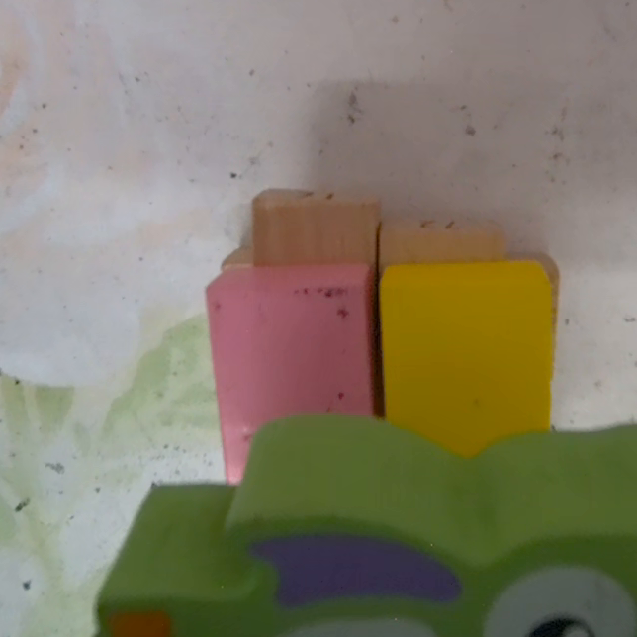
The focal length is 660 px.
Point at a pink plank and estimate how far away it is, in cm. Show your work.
Position in the image: (289, 317)
Edge pixels: (215, 376), (373, 363)
Size in the image = √((373 − 215)² + (376 − 363)²) = 159 px
Real size ≈ 2.9 cm
Distance from the camera = focal length × real size ÷ size in the image = 660 × 2.9 ÷ 159 = 12.0 cm
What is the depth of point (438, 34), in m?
0.15
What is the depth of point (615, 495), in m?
0.08
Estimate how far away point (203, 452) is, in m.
0.17
